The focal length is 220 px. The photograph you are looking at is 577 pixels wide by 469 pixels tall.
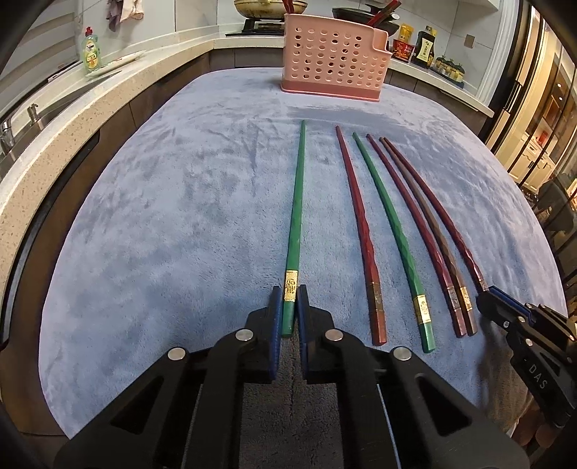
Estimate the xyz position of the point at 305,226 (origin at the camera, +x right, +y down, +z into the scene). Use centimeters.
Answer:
(1.1, -0.5, 15.7)

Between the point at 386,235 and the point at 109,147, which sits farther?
the point at 109,147

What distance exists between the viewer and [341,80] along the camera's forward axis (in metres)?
0.302

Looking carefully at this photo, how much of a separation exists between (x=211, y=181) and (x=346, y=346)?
16.2 cm

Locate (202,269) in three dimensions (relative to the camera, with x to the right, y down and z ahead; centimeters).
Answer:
(-5.5, 2.2, 13.2)

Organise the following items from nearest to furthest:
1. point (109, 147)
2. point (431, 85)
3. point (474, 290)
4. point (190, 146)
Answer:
point (474, 290)
point (190, 146)
point (109, 147)
point (431, 85)

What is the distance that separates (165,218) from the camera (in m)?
0.152

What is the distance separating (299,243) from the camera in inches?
5.87

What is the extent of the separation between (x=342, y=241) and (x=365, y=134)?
6.77 inches

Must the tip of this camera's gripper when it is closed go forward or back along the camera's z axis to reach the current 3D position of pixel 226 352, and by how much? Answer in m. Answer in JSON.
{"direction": "back", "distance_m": 0.063}

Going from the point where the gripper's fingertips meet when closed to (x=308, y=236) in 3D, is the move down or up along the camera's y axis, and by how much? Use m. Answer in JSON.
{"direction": "up", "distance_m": 0.033}

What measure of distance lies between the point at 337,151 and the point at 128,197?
21.2cm

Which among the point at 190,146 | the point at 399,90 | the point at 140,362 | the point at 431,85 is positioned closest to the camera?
the point at 140,362

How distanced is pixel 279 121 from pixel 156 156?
0.150 m

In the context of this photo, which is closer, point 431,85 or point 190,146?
point 190,146

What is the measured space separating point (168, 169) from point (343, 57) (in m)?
0.312

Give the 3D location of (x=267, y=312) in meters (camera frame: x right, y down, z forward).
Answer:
(-0.010, 0.036, 0.098)

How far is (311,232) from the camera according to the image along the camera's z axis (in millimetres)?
155

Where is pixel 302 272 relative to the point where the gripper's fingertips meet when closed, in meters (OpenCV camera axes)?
(0.008, -0.011, 0.006)

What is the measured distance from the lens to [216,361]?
6.3 cm

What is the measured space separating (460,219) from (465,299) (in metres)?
0.093

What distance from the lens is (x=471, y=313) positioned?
0.117m

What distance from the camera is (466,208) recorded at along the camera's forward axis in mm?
188

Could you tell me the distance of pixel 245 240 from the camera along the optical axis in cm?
14.7

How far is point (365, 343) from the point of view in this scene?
11.2 centimetres

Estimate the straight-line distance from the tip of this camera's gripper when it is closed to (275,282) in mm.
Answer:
10

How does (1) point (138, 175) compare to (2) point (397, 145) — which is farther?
(2) point (397, 145)
